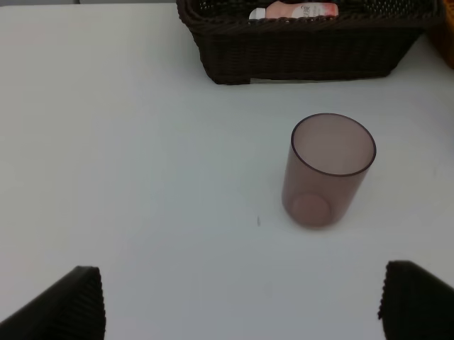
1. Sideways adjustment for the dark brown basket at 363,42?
Something like 14.8 cm right.
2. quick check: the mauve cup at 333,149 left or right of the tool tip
My answer: right.
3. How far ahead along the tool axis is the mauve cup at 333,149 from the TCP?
About 26.3 cm along the axis.
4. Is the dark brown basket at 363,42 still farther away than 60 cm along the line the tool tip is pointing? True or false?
False.
